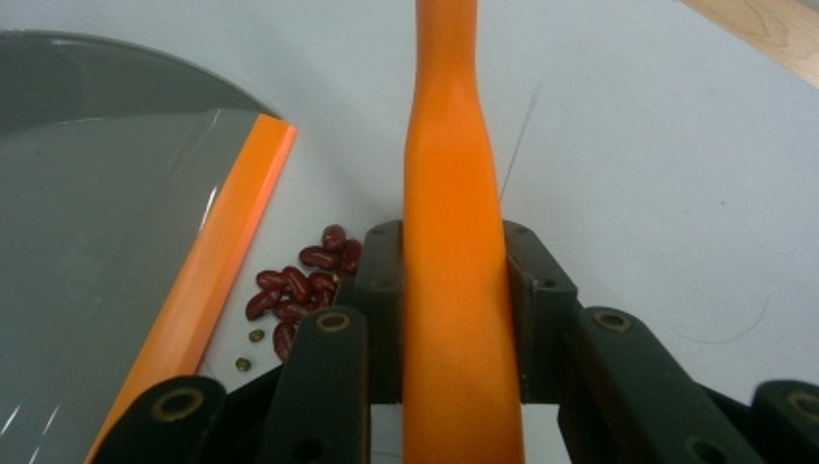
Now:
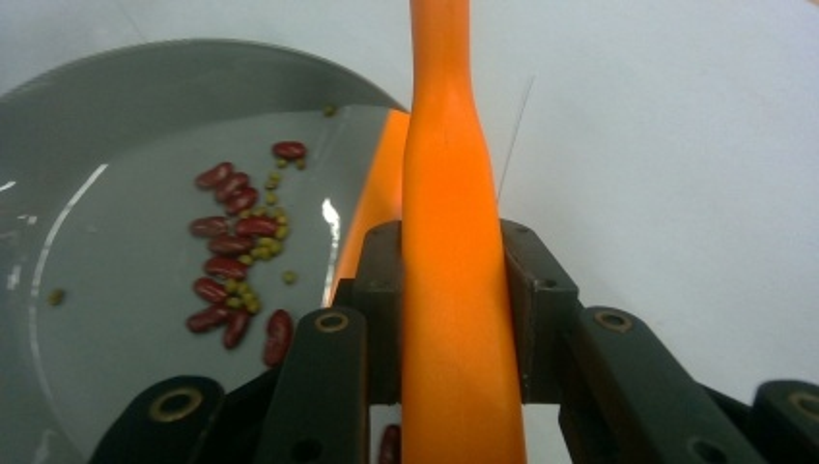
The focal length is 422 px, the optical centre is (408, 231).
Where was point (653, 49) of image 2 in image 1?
[541, 55]
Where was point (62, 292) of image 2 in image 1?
out of view
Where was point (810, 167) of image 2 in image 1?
[671, 179]
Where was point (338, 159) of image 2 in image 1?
[202, 165]
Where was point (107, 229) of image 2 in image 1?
out of view
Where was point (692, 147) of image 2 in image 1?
[564, 158]
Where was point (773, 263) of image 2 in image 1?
[624, 276]
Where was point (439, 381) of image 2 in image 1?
moved
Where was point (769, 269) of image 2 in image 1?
[620, 282]
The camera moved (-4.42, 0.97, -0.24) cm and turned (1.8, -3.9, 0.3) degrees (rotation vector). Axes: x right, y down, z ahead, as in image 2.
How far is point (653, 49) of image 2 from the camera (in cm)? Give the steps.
Same point in image 1: (541, 55)
Lens distortion: small
Corrected for the turn = (541, 55) rotated by (-1.8, 3.9, -0.3) degrees = (570, 66)
Disparity in x = 570 − 653 = -83 px
Pixels from centre = 570 − 408 = 162 px
Depth = (focal length × move right − pixels from centre × move ahead) ÷ disparity = (422 × (-4.42) − 162 × (-0.24)) ÷ (-83) = (-1865.24 − (-38.88)) ÷ (-83) = -1826.36 ÷ (-83) = 22.0 cm
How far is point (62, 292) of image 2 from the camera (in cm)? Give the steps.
Same point in image 1: out of view, so can't triangulate
Depth by eye ≈ 15.8 cm
